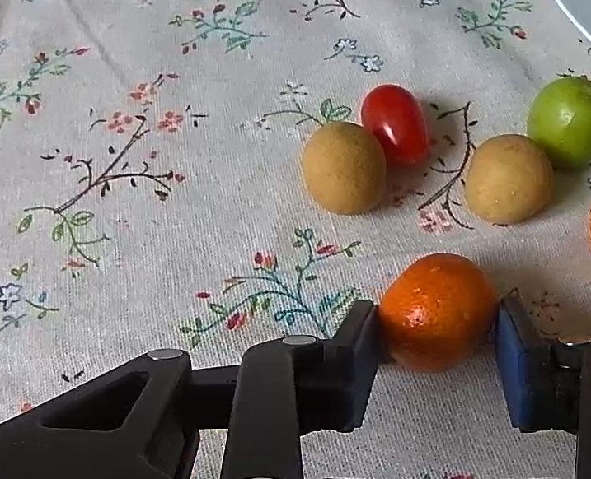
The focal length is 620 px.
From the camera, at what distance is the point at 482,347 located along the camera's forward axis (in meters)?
0.167

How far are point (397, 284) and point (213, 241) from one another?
6.7 centimetres

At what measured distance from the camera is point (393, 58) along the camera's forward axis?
0.757 feet

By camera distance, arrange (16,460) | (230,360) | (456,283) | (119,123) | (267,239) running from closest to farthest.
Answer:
1. (16,460)
2. (456,283)
3. (230,360)
4. (267,239)
5. (119,123)

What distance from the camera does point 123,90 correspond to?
0.754 feet

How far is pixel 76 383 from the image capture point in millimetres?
172

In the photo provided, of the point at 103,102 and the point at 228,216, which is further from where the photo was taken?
the point at 103,102

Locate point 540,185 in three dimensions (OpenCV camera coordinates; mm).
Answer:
(74, -16, 176)

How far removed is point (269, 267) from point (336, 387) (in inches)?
3.24

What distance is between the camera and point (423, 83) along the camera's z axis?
22.3 cm

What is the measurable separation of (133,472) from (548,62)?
223 millimetres

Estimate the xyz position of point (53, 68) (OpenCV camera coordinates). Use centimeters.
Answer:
(-10.4, -6.7, 23.8)

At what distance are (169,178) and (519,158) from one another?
115 millimetres

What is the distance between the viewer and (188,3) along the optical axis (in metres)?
0.257

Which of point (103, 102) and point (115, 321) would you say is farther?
point (103, 102)

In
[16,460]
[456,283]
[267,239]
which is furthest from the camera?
[267,239]

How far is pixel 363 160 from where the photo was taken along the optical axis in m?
0.183

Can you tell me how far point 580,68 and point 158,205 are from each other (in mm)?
174

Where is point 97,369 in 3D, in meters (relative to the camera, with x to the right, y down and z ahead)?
(-0.059, 0.039, 0.172)

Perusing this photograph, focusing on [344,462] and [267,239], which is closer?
[344,462]

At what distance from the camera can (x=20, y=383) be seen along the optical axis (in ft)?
0.558

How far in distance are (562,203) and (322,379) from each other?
122 millimetres

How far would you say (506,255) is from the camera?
0.594ft
